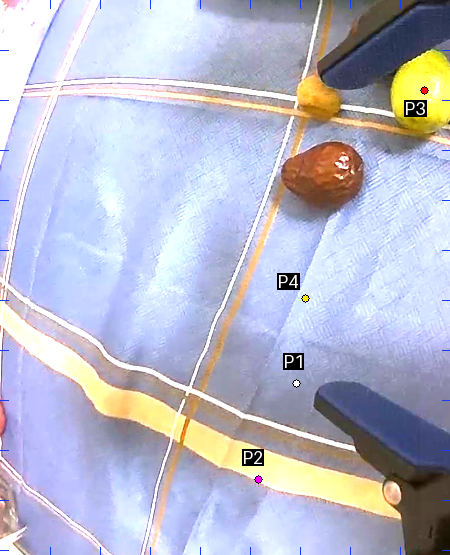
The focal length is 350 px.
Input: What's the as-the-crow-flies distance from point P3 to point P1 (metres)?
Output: 0.176
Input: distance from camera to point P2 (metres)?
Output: 0.210
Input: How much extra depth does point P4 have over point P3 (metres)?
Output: 0.060
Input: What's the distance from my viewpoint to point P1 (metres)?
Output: 0.200
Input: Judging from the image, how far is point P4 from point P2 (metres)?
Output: 0.127
